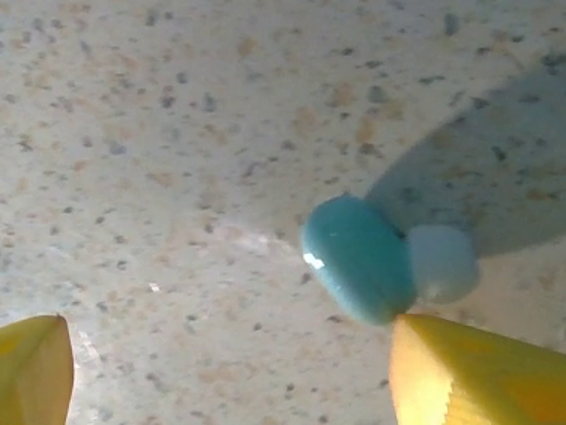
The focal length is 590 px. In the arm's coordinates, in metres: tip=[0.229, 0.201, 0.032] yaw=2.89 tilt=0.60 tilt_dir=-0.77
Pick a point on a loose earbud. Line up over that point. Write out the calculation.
Loose earbud: at (370, 260)
Where the gripper would land: (290, 290)
Error right in the image: about 0.017 m
Error up in the image: about 0.013 m
Image right, in the arm's axes = (cos(yaw), sin(yaw)) = (cos(2.89), sin(2.89)) = (-0.969, 0.249)
Image up, in the arm's axes = (-sin(yaw), cos(yaw)) = (-0.249, -0.969)
Move = error right * image right + error up * image up = 0.017 * (-0.969, 0.249) + 0.013 * (-0.249, -0.969) = (-0.020, -0.008) m
New position = tip + move = (0.229, 0.201) + (-0.020, -0.008) = (0.209, 0.193) m
Length of the move = sqrt((-0.020)^2 + (-0.008)^2) = 0.022 m
Lined up to begin with (within 0.02 m)? 0.022 >= 0.02, so no
